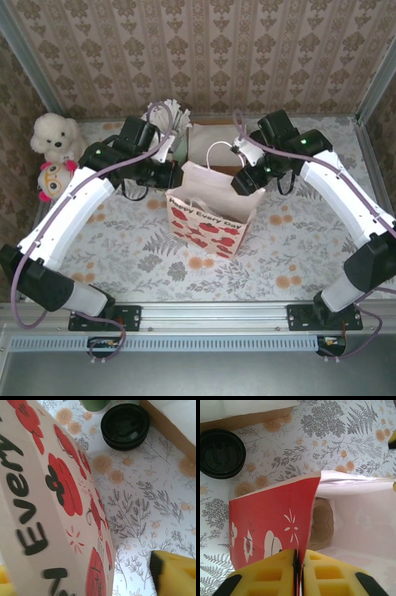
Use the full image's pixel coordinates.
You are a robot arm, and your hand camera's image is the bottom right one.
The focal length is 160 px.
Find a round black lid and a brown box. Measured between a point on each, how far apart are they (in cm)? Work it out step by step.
Round black lid: at (218, 453), depth: about 29.9 cm
Brown box: at (241, 418), depth: about 29.9 cm
Difference in the image plane: about 7.8 cm
Depth difference = 29.9 - 29.9 = 0.0 cm
Straight-line distance = sqrt(difference in the image plane^2 + depth difference^2) = sqrt(7.8^2 + 0.0^2) = 7.8 cm
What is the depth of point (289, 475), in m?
0.376
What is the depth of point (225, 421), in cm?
28.6
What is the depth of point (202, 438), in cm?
27.8
